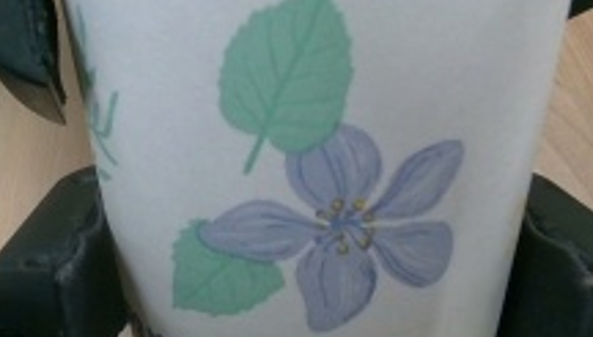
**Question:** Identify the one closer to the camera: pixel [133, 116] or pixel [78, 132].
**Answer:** pixel [133, 116]

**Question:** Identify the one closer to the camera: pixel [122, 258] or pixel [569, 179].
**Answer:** pixel [122, 258]

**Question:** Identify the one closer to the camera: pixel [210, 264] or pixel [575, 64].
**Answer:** pixel [210, 264]

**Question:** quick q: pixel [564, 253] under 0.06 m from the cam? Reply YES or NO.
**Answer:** NO

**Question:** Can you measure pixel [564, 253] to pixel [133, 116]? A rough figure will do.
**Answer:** about 0.05 m

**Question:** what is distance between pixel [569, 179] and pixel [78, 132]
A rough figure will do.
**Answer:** about 0.20 m

